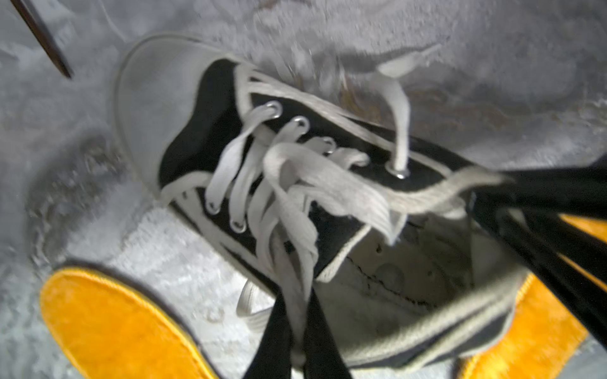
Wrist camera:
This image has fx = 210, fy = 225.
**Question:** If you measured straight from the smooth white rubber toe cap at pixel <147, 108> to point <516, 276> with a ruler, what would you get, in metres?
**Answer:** 0.209 metres

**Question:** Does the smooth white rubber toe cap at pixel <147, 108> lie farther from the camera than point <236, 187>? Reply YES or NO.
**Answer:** YES

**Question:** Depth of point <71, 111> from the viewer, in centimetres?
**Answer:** 14.3 centimetres

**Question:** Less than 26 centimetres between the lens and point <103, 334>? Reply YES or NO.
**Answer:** YES

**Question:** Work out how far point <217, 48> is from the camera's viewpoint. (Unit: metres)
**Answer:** 0.138 metres

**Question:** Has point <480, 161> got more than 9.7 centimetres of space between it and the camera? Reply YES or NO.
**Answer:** YES

